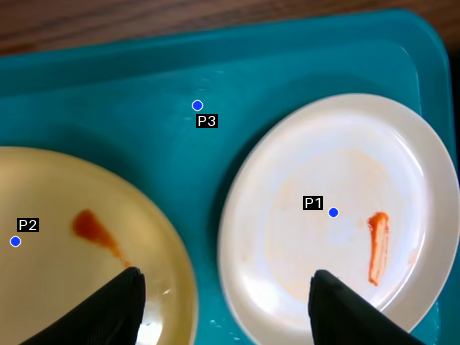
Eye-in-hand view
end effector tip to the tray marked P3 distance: 12.5 cm
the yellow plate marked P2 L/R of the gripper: left
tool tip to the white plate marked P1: 14.8 cm
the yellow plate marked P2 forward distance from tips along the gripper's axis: 6.5 cm
